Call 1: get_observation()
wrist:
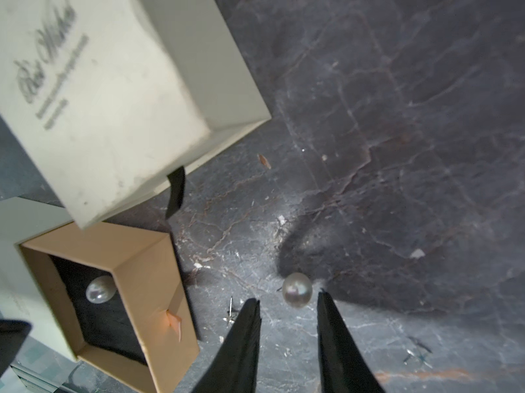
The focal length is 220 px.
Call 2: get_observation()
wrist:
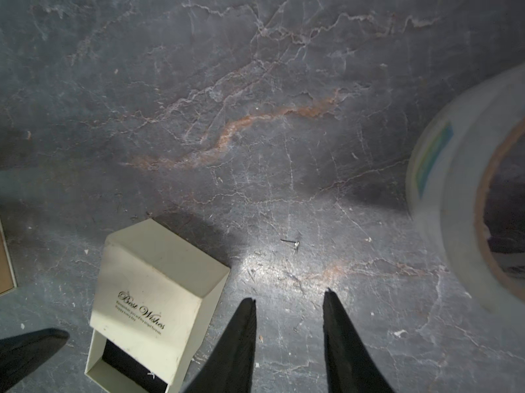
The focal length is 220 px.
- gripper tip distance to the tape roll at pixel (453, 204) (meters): 0.078
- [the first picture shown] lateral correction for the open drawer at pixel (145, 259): left
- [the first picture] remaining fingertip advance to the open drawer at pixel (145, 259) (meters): 0.021
